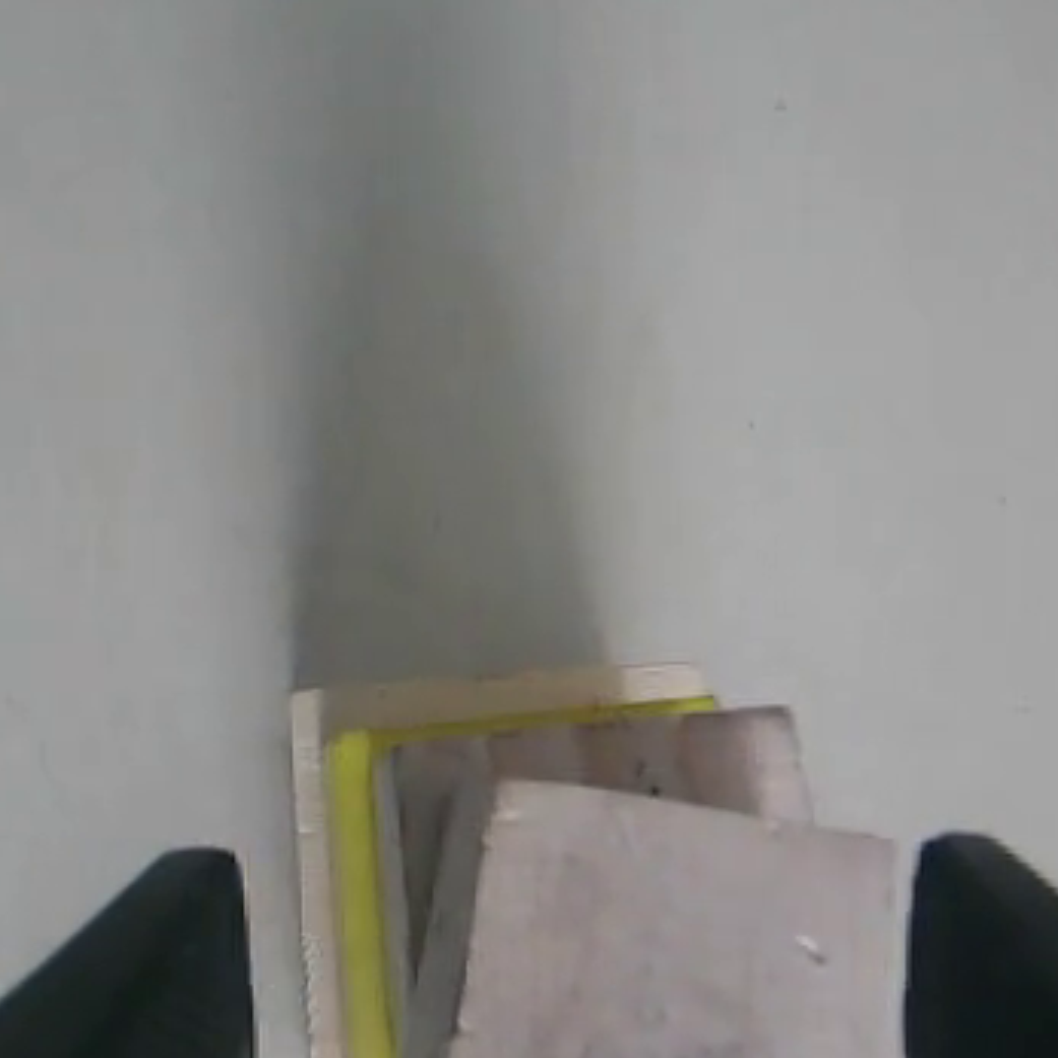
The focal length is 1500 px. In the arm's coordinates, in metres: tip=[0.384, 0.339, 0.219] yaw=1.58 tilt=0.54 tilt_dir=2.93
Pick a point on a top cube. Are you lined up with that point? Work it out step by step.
Top cube: pixel (644, 1038)
Spot straight below the gripper: (553, 942)
Gap right in the image ≈ 0.009 m
Gap up in the image ≈ -0.008 m
Image right, in the arm's axes = (cos(yaw), sin(yaw)) = (cos(1.58), sin(1.58)) = (-0.009, 1.000)
Image up, in the arm's axes = (-sin(yaw), cos(yaw)) = (-1.000, -0.009)
Move = gap right × image right + gap up × image up = 0.009 × (-0.009, 1.000) + (-0.008) × (-1.000, -0.009) = (0.008, 0.009) m
Goal = tip + move = (0.384, 0.339) + (0.008, 0.009) = (0.392, 0.348) m
Distance to move = √(0.008² + 0.009²) = 0.012 m
Lined up (within 0.02 m)? 0.012 < 0.02, so yes
